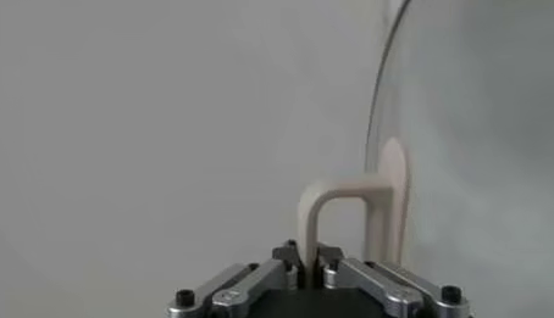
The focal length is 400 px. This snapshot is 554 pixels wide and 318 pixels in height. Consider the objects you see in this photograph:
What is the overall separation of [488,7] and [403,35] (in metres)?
0.18

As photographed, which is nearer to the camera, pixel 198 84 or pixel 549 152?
pixel 549 152

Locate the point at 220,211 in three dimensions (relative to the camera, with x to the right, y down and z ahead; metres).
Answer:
(-0.079, 0.074, 0.566)

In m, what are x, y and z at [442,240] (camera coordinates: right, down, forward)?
(0.166, 0.082, 0.399)

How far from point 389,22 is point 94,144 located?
16.82 inches

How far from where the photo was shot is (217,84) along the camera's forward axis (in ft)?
1.76

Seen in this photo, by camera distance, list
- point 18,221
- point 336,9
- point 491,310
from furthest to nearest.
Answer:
point 18,221
point 336,9
point 491,310

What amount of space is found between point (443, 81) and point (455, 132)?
0.05 meters

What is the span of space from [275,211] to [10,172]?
36.9cm

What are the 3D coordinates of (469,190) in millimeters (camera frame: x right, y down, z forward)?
(164, 27, 338)

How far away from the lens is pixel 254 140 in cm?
55.0

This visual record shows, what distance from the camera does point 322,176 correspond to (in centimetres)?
56.1

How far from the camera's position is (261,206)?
566 mm

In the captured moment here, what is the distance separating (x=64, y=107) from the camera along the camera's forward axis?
54.0 cm

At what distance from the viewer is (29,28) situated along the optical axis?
523mm

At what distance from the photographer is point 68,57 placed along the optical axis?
0.53 m

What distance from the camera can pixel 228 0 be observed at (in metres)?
0.52

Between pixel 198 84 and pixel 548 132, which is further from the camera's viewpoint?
pixel 198 84

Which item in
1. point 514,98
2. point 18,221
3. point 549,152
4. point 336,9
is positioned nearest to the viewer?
point 549,152

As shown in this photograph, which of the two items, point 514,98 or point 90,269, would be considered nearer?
point 514,98

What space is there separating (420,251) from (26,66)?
0.55 m

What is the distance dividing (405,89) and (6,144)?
1.739 ft

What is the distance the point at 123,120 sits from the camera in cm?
54.3
